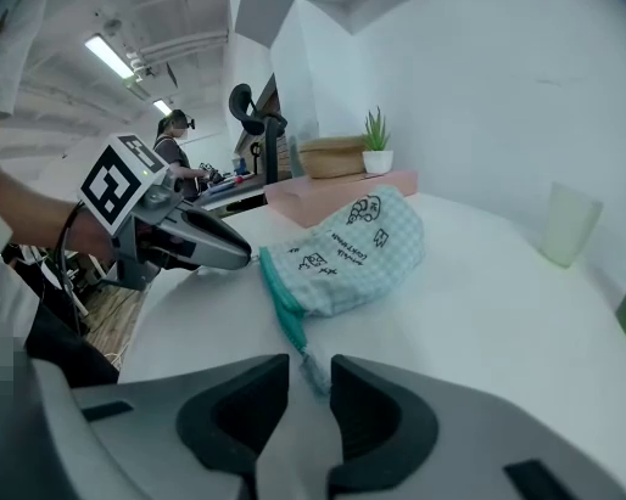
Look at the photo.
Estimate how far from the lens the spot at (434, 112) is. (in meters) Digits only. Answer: 0.371
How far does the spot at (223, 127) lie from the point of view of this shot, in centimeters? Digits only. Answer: 412.8
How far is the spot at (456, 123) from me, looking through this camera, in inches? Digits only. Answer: 13.1
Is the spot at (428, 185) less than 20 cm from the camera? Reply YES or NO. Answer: NO.
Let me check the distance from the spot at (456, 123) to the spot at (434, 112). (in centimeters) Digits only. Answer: 7.1
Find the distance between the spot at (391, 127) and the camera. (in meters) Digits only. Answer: 0.515
